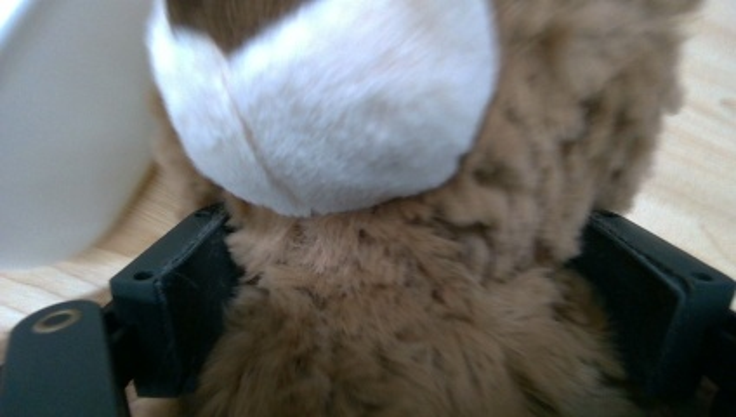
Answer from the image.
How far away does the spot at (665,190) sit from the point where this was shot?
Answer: 0.169 m
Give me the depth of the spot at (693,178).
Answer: 0.171 m
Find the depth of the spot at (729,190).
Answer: 0.170 m
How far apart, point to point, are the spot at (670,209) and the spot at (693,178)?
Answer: 0.019 m
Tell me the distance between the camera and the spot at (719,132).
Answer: 0.175 m
